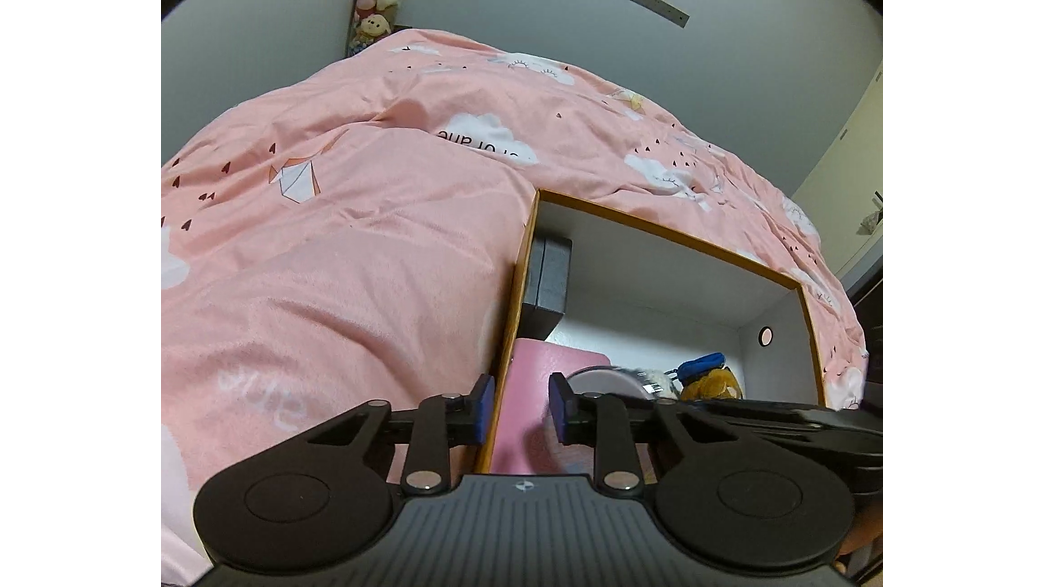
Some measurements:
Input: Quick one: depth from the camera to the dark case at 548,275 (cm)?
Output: 26
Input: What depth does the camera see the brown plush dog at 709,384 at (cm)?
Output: 25
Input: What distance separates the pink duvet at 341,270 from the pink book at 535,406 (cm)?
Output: 15
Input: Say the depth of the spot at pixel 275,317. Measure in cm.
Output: 13
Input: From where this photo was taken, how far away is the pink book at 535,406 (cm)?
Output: 23
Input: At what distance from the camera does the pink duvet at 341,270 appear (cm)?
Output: 17
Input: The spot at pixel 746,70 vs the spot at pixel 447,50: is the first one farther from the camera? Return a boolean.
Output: true
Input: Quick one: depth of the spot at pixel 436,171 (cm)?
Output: 33
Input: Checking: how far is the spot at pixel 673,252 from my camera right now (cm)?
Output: 28
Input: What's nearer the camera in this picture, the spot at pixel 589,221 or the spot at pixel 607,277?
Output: spot at pixel 589,221
